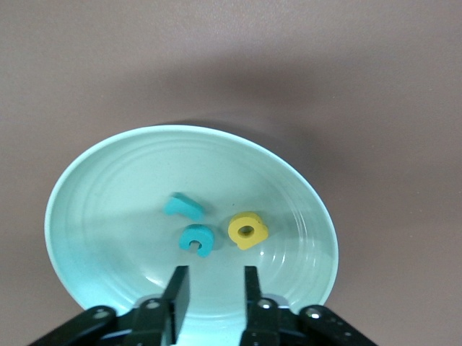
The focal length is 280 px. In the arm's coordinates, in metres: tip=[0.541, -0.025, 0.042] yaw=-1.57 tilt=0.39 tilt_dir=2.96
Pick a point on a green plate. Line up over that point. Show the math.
Green plate: at (73, 187)
Where the gripper would land: (223, 233)
Gap right in the picture ≈ -0.093 m
Gap up in the picture ≈ 0.045 m
Picture right, in the arm's axes = (cos(yaw), sin(yaw)) = (cos(-1.57), sin(-1.57)) = (0.001, -1.000)
Picture up, in the arm's axes = (-sin(yaw), cos(yaw)) = (1.000, 0.001)
Move = gap right · picture right + gap up · picture up = -0.093 · (0.001, -1.000) + 0.045 · (1.000, 0.001) = (0.045, 0.093) m
Target = tip + move = (0.541, -0.025) + (0.045, 0.093) = (0.586, 0.068) m
Distance to move = √(0.045² + 0.093²) = 0.103 m
Lined up to begin with (within 0.02 m)? 0.103 ≥ 0.02, so no
